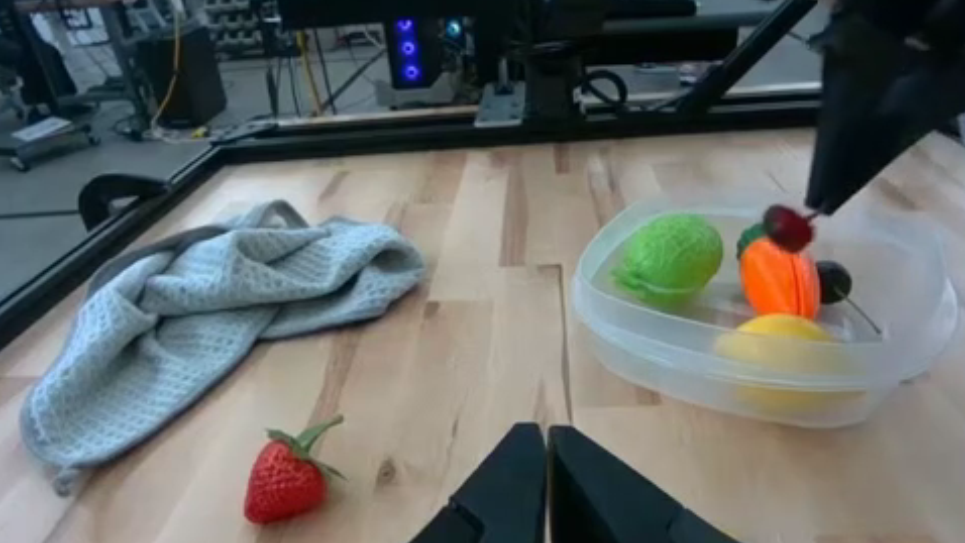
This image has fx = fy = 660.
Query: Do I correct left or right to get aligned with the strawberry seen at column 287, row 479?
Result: left
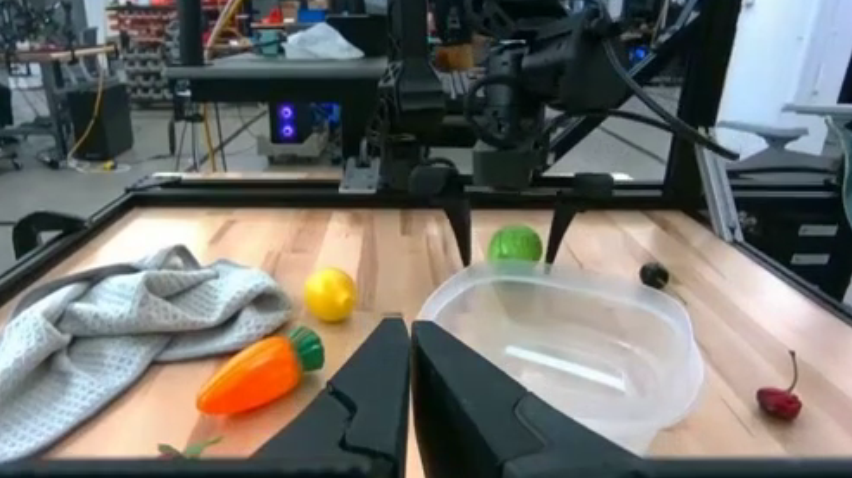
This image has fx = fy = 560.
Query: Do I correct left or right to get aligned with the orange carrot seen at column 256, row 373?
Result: left
